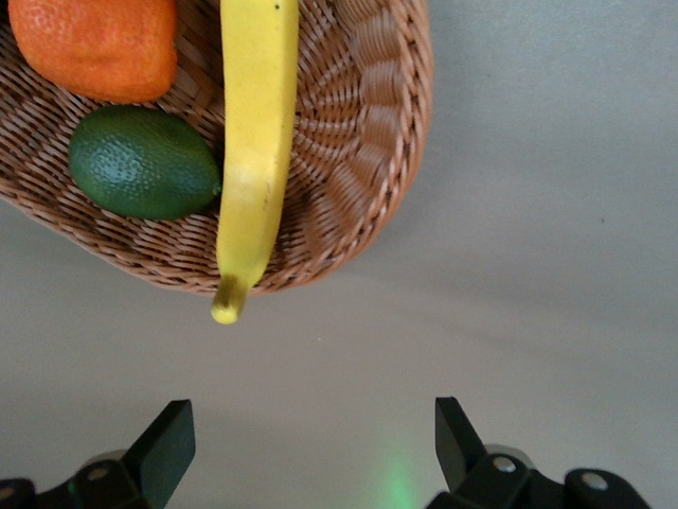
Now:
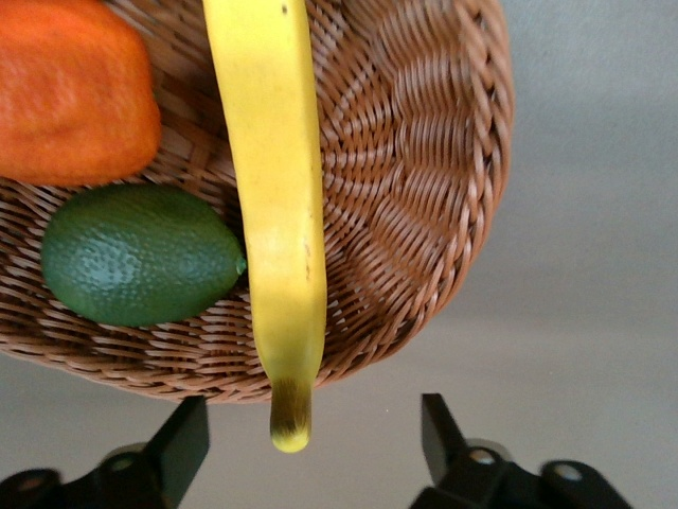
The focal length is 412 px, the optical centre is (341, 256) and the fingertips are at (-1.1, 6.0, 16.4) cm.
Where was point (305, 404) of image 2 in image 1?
[241, 294]
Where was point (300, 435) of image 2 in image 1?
[230, 312]
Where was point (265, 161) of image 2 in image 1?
[248, 112]
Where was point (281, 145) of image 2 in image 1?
[262, 103]
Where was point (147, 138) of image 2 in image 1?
[163, 77]
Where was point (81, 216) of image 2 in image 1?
[104, 125]
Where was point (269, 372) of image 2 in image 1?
[221, 270]
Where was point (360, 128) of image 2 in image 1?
[332, 103]
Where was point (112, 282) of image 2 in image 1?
[119, 178]
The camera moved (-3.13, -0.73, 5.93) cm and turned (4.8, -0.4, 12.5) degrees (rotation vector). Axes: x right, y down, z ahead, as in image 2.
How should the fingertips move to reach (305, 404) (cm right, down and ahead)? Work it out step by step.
In image 1: (241, 294)
Lens distortion: small
With the camera's turn undone = (241, 294) rotated by (-4.8, 0.4, -12.5) degrees = (257, 350)
Parallax in y = 350 − 404 = -54 px
Pixels from centre = 350 − 256 = 94 px
Depth = (focal length × move down − pixels from centre × move ahead) / parallax = (412 × (-0.73) − 94 × 5.93) / (-54) = (-300.76 − 557.42) / (-54) = -858.18 / (-54) = 15.9 cm
Right of the camera = (x − centre x) × depth / focal length = (305 − 341) × 15.9 / 412 = -1.4 cm
Down from the camera = (y − centre y) × depth / focal length = (404 − 256) × 15.9 / 412 = 5.7 cm
Offset = (right, down, depth) − fingertips = (-1.4, 5.7, 15.9) − (-1.1, 6.0, 16.4) = (-0.3, -0.3, -0.5) cm
Between the fingers? yes
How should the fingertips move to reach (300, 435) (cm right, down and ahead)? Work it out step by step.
In image 1: (230, 312)
Lens distortion: small
With the camera's turn undone = (230, 312) rotated by (-4.8, 0.4, -12.5) degrees = (250, 370)
Parallax in y = 370 − 435 = -65 px
Pixels from centre = 370 − 256 = 114 px
Depth = (focal length × move down − pixels from centre × move ahead) / parallax = (412 × (-0.73) − 114 × 5.93) / (-65) = (-300.76 − 676.02) / (-65) = -976.78 / (-65) = 15.0 cm
Right of the camera = (x − centre x) × depth / focal length = (300 − 341) × 15.0 / 412 = -1.5 cm
Down from the camera = (y − centre y) × depth / focal length = (435 − 256) × 15.0 / 412 = 6.5 cm
Offset = (right, down, depth) − fingertips = (-1.5, 6.5, 15.0) − (-1.1, 6.0, 16.4) = (-0.4, 0.5, -1.4) cm
Between the fingers? yes
